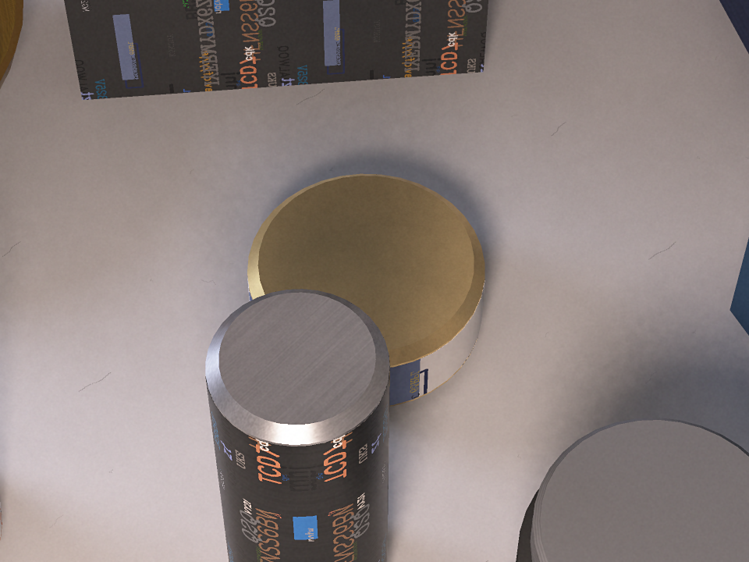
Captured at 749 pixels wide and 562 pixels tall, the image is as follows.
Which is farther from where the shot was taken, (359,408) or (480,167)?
(480,167)

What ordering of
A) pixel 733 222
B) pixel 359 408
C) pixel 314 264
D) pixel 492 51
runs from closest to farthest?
pixel 359 408
pixel 314 264
pixel 733 222
pixel 492 51

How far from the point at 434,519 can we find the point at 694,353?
11.8cm

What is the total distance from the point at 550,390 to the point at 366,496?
14.0 cm

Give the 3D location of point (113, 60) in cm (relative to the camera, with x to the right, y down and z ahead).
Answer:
(-10.2, -8.6, 78.4)

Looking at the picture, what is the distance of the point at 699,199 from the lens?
775mm

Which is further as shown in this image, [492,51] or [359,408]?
[492,51]

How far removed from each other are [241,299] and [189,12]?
11.3 centimetres

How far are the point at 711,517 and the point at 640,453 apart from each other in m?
0.03

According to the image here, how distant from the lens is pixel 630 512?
580mm

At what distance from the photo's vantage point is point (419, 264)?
714 millimetres

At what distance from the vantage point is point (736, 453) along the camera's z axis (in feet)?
1.94

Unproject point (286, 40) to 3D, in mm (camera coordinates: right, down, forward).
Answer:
(-34, -94, 785)

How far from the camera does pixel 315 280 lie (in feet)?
2.33

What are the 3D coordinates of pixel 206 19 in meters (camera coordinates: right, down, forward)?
(-0.064, -0.100, 0.770)

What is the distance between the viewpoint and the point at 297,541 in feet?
2.00

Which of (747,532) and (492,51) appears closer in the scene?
(747,532)

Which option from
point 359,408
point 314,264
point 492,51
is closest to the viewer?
point 359,408

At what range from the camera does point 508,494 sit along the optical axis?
701 mm

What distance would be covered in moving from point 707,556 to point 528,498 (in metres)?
0.14

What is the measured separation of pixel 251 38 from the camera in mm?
782

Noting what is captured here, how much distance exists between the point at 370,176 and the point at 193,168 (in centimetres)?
8.4

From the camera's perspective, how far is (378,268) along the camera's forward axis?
2.341 ft
